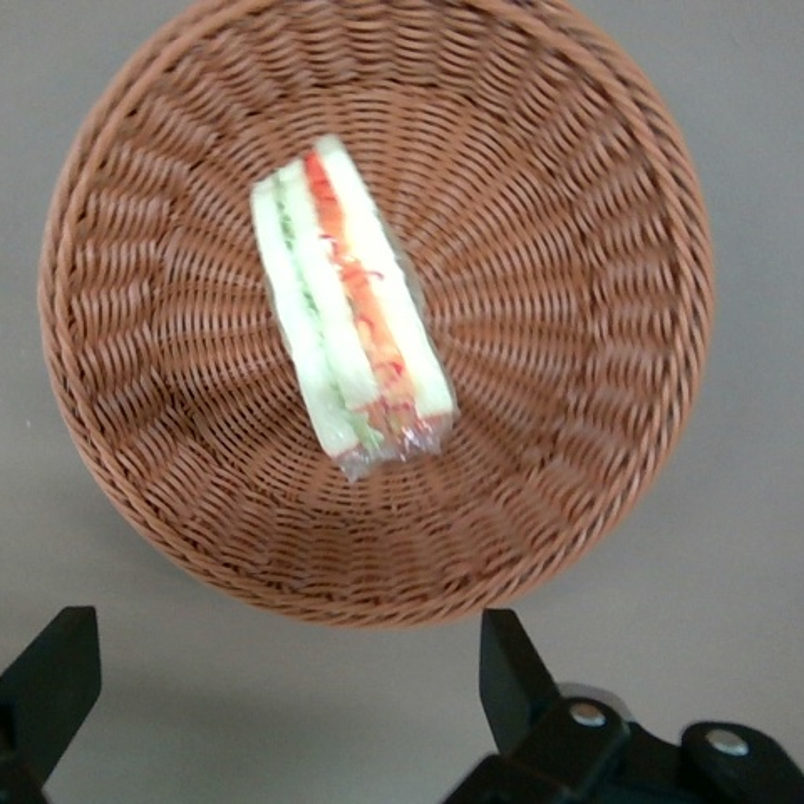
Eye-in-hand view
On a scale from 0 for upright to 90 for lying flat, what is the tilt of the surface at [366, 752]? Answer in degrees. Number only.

90

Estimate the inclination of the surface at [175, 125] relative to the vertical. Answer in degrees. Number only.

26

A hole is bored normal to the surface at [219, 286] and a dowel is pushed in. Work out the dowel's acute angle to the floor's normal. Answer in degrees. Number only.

11

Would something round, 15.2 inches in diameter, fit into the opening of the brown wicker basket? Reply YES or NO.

NO.

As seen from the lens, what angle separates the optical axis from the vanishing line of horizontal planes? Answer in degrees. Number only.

78

